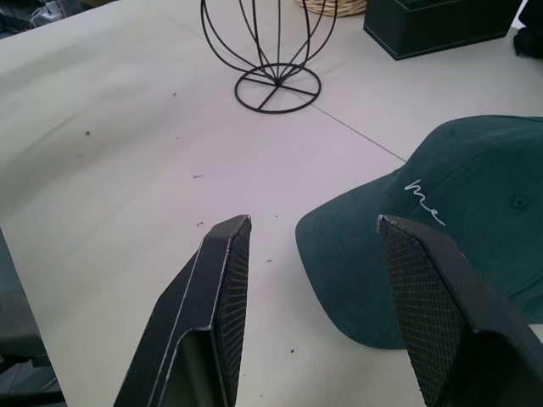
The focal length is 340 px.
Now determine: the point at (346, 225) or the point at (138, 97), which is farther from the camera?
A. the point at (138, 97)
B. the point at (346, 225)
A
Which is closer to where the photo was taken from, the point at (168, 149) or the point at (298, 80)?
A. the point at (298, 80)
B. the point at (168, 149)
B
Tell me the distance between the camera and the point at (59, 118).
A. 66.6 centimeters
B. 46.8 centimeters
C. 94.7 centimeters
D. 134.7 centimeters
B
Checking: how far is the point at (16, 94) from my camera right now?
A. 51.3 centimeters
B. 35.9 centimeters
A
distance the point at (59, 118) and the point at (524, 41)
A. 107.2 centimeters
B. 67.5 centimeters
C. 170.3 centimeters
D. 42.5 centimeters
B
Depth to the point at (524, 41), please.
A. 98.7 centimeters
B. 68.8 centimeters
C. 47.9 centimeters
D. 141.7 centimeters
C
